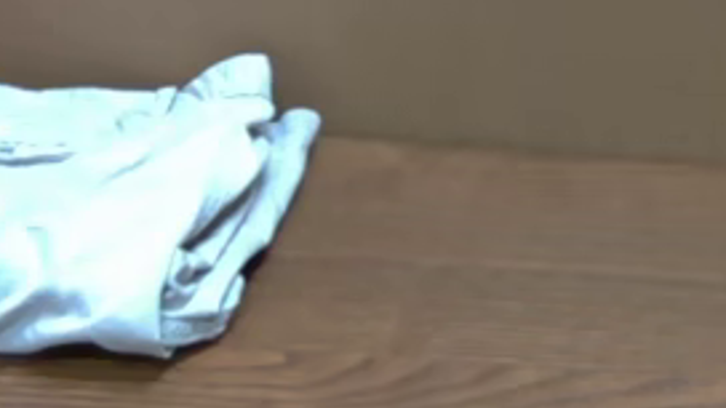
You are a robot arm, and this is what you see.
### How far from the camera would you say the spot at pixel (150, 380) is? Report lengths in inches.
15.3 in

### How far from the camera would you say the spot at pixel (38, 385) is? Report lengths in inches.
15.2 in

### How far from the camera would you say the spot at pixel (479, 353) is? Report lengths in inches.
15.8 in

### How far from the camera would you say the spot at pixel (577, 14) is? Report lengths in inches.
22.1 in

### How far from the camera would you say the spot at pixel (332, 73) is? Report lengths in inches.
24.1 in

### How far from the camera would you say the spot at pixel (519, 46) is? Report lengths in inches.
22.8 in

